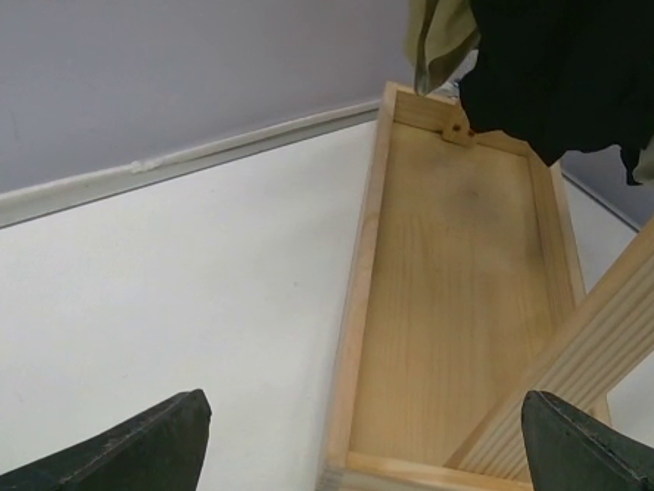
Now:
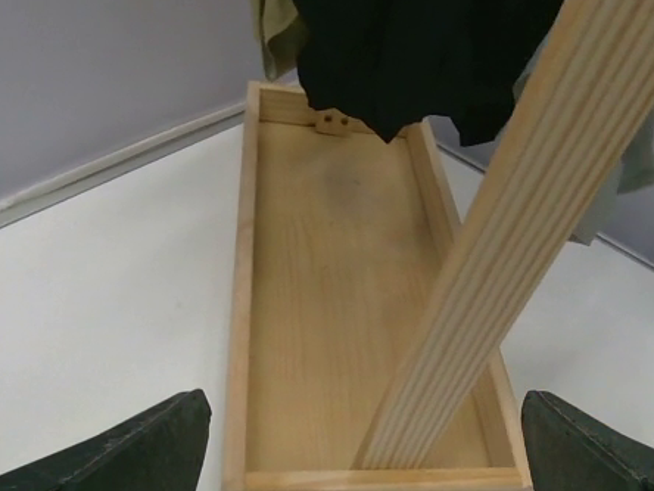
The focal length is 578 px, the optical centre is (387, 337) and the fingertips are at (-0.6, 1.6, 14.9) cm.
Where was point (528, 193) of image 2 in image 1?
out of view
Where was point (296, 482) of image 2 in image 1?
[395, 470]
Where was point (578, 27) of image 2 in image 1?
out of view
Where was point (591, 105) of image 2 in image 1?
out of view
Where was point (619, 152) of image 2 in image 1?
out of view
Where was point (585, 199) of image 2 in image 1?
out of view
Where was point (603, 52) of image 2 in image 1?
out of view
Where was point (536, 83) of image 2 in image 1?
out of view
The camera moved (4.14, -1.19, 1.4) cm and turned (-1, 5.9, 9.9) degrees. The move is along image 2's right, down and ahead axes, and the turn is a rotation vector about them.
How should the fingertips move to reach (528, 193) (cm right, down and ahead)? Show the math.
In image 1: out of view, so can't triangulate
Depth ≈ 23.9 cm
Right of the camera = (x - centre x) * depth / focal length = (528 - 387) * 23.9 / 578 = 5.8 cm
Down from the camera = (y - centre y) * depth / focal length = (193 - 337) * 23.9 / 578 = -6.0 cm
Offset = (right, down, depth) - fingertips = (5.8, -6.0, 23.9) - (-0.6, 1.6, 14.9) = (6.4, -7.6, 9.0) cm
Between the fingers? no
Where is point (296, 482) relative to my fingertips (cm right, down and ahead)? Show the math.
In image 1: (395, 470)
Lens distortion: small
Without the rotation = (395, 470) rotated by (1, -5.9, -9.9) degrees = (358, 461)
Parallax in x = 358 - 296 = 62 px
Pixels from centre = 358 - 387 = -29 px
Depth = (focal length * move right - pixels from centre * move ahead) / parallax = (578 * 4.14 - (-29) * 1.4) / 62 = (2392.92 - (-40.6)) / 62 = 2433.52 / 62 = 39.3 cm
Right of the camera = (x - centre x) * depth / focal length = (296 - 387) * 39.3 / 578 = -6.2 cm
Down from the camera = (y - centre y) * depth / focal length = (482 - 337) * 39.3 / 578 = 9.9 cm
Offset = (right, down, depth) - fingertips = (-6.2, 9.9, 39.3) - (-0.6, 1.6, 14.9) = (-5.6, 8.3, 24.4) cm
Between the fingers? no
